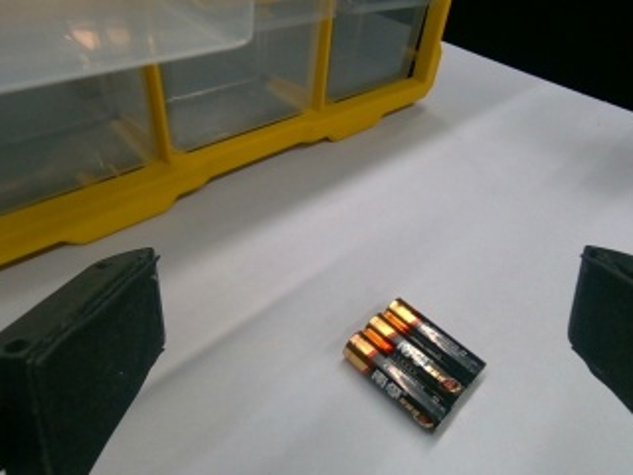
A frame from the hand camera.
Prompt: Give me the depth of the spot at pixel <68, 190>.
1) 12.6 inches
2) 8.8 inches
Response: 2)

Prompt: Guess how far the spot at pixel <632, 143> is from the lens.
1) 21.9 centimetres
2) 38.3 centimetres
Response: 2)

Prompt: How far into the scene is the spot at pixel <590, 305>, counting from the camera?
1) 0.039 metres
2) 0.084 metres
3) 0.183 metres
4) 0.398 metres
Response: 2)

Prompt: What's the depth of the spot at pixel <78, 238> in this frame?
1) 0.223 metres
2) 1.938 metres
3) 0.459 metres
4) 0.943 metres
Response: 1)

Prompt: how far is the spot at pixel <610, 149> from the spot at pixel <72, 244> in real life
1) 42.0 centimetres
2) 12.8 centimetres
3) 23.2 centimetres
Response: 1)

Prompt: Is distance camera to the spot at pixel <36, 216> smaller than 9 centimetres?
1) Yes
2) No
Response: 2)

